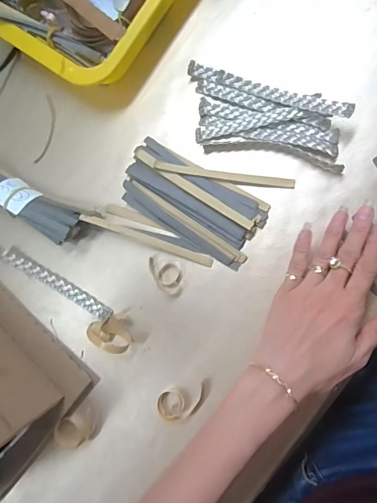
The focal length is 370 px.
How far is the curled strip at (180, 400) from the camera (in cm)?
34.5
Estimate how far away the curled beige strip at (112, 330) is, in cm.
35.4
